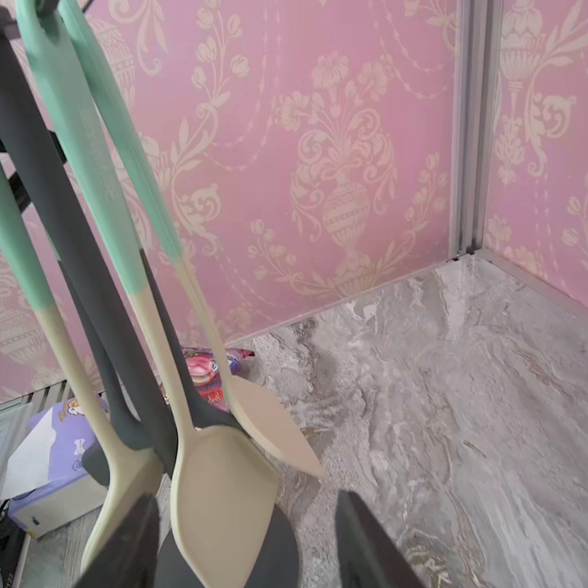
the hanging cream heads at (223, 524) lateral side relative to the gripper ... left
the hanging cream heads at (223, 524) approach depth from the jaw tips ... 3.9 in
